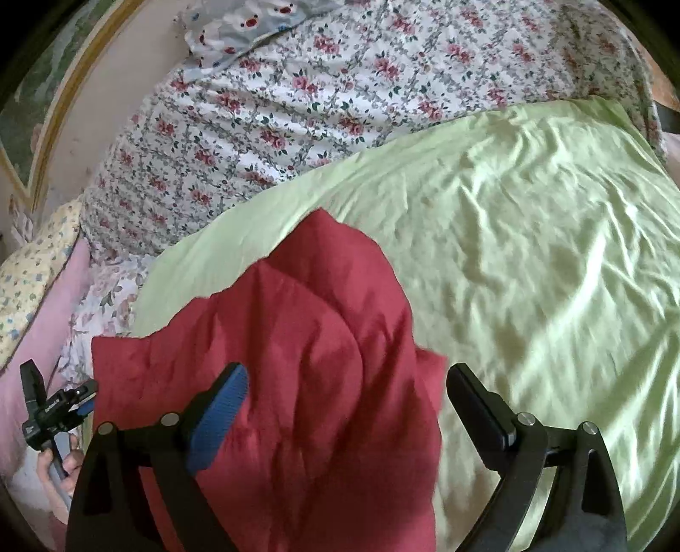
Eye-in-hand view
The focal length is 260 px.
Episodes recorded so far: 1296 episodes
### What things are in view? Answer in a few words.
Red cloth, green sheet, floral bedding, gripper, hand, framed picture

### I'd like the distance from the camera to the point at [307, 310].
0.150 metres.

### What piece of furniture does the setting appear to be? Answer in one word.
Bed

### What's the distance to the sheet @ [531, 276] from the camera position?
0.190 metres.

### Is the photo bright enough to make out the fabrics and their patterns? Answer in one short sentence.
Yes, the light is good enough to see the fabrics and their patterns clearly.

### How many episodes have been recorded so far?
1296 episodes

